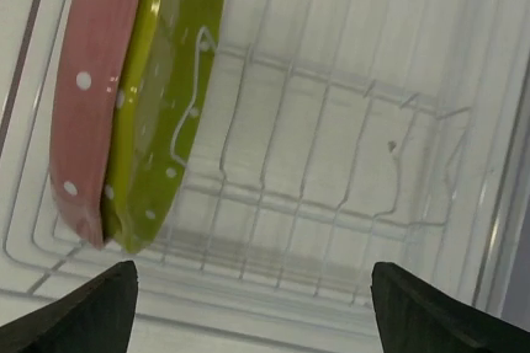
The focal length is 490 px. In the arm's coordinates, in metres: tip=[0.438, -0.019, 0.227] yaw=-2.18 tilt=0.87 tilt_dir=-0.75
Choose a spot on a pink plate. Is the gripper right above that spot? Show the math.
Pink plate: pixel (101, 15)
Spot straight below the gripper: (206, 232)
Error right in the image ≈ -0.050 m
Error up in the image ≈ 0.093 m
Image right, in the arm's axes = (cos(yaw), sin(yaw)) = (cos(-2.18), sin(-2.18)) = (-0.572, -0.820)
Image up, in the arm's axes = (-sin(yaw), cos(yaw)) = (0.820, -0.572)
Move = error right * image right + error up * image up = -0.050 * (-0.572, -0.820) + 0.093 * (0.820, -0.572) = (0.105, -0.012) m
Goal = tip + move = (0.438, -0.019) + (0.105, -0.012) = (0.543, -0.031) m
Length of the move = sqrt(0.105^2 + (-0.012)^2) = 0.106 m
Lined up (within 0.02 m)? 0.106 >= 0.02, so no
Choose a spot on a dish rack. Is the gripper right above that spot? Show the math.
Dish rack: pixel (390, 47)
Spot straight below the gripper: (206, 232)
Error right in the image ≈ 0.154 m
Error up in the image ≈ 0.154 m
Image right, in the arm's axes = (cos(yaw), sin(yaw)) = (cos(-2.18), sin(-2.18)) = (-0.572, -0.820)
Image up, in the arm's axes = (-sin(yaw), cos(yaw)) = (0.820, -0.572)
Move = error right * image right + error up * image up = 0.154 * (-0.572, -0.820) + 0.154 * (0.820, -0.572) = (0.038, -0.214) m
Goal = tip + move = (0.438, -0.019) + (0.038, -0.214) = (0.476, -0.233) m
Length of the move = sqrt(0.038^2 + (-0.214)^2) = 0.217 m
Lined up (within 0.02 m)? 0.217 >= 0.02, so no
